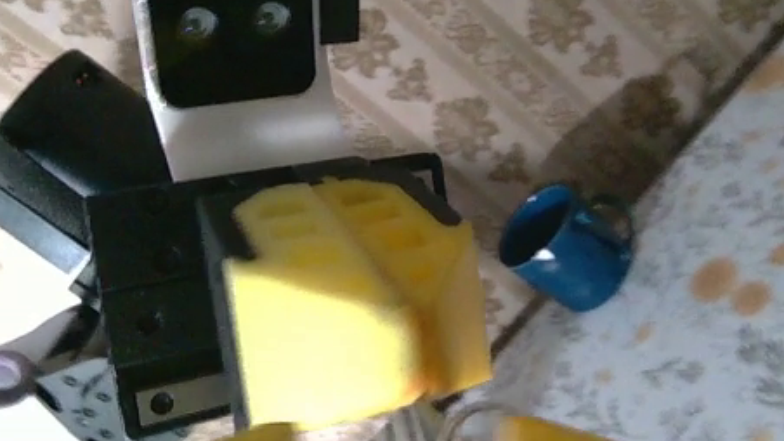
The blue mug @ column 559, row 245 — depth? Around 0.555 m.
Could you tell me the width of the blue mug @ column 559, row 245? I'd say 0.111 m.
